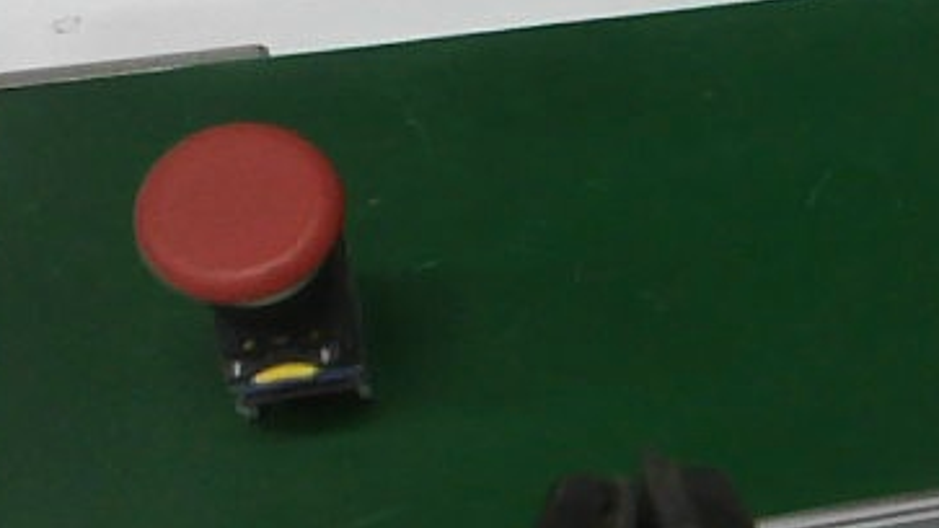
Question: If the camera pans left, will the red button located at (x=241, y=208) drift toward the middle of the frame? Return JSON.
Answer: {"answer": "yes"}

Question: Reading the photo right to left like a line of Arabic text, do you come to the red button located at (x=241, y=208) before or after the photo's centre? Return JSON.
Answer: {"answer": "after"}

